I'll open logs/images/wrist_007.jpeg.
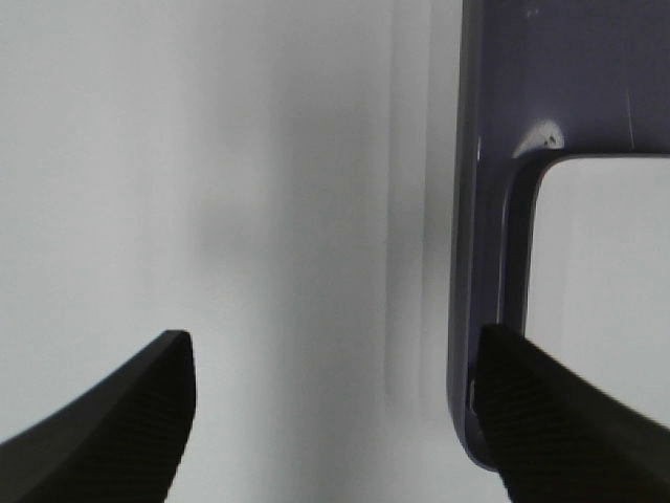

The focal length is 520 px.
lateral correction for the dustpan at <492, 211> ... right
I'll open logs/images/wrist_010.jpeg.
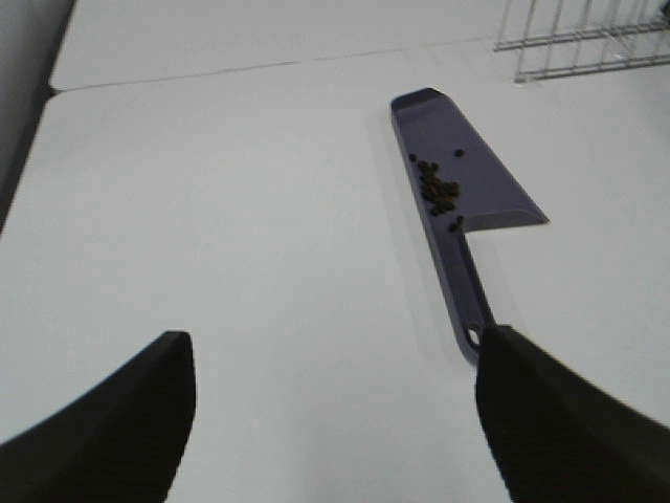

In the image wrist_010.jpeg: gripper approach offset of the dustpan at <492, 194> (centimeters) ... 39
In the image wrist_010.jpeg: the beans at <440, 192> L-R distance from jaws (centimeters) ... right 11
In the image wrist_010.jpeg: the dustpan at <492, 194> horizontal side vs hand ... right
